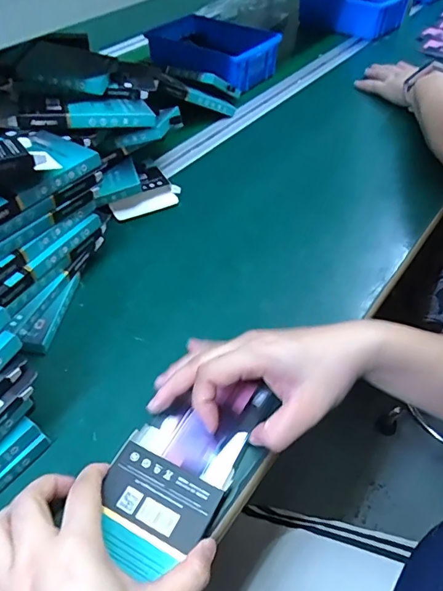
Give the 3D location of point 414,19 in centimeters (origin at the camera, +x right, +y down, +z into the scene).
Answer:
(42.3, -60.5, 98.1)

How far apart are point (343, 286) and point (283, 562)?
0.904 feet

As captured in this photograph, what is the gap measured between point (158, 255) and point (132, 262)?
0.092 ft

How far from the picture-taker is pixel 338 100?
715 mm

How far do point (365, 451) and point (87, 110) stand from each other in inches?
34.60

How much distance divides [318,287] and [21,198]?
0.895 feet

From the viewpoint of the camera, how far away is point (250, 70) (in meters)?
0.730

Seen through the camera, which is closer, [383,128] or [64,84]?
[64,84]

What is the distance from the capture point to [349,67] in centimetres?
76.5

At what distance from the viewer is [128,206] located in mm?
503

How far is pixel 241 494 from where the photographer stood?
0.992ft

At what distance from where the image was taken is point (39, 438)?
0.316 meters

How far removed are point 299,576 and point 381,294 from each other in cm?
28.1

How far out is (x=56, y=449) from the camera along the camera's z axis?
0.320 meters

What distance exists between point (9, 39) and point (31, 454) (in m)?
0.670

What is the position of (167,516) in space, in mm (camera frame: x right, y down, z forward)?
(-34, 139, 281)

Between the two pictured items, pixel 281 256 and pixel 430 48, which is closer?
pixel 281 256

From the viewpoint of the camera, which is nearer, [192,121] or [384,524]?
[192,121]

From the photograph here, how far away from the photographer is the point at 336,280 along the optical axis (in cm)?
44.1

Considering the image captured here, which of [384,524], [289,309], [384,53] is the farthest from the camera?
[384,524]

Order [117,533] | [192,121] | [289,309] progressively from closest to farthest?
[117,533]
[289,309]
[192,121]

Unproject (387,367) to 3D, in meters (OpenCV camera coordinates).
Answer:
(0.120, 0.052, 0.323)

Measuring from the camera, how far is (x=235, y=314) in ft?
1.329
